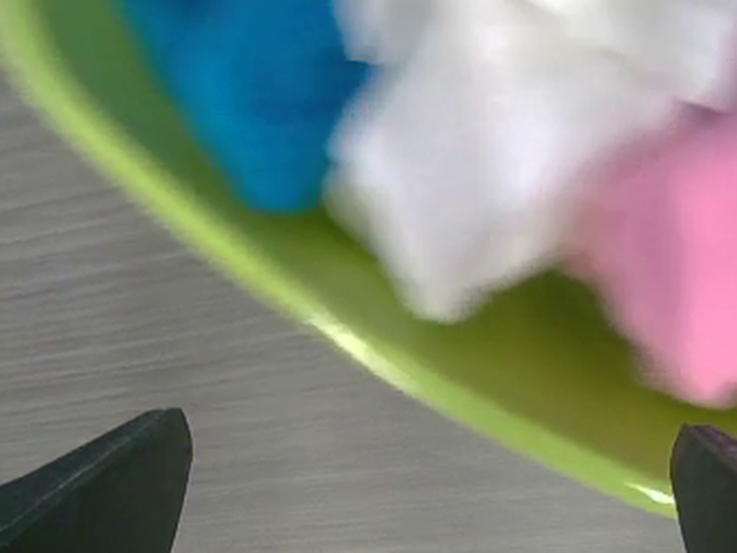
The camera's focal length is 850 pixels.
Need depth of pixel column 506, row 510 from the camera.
28.5 centimetres
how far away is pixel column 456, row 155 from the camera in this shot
19.7 centimetres
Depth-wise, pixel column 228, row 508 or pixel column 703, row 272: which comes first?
pixel column 703, row 272
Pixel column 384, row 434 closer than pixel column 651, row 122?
no
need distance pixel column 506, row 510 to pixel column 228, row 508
10.5 centimetres
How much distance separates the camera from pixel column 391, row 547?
30.0 centimetres
